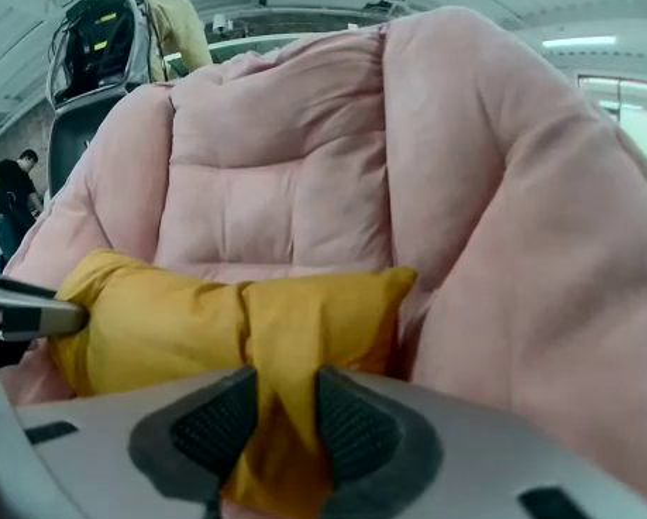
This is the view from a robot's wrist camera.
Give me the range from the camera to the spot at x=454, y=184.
0.149 meters
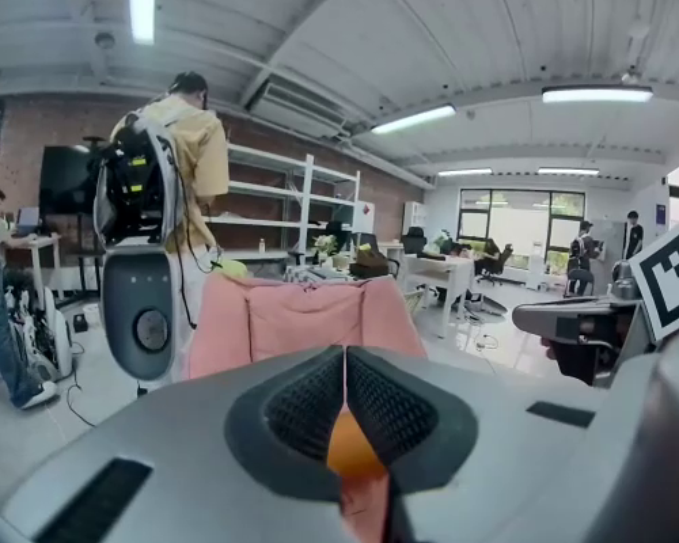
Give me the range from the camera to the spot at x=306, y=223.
2.687 meters
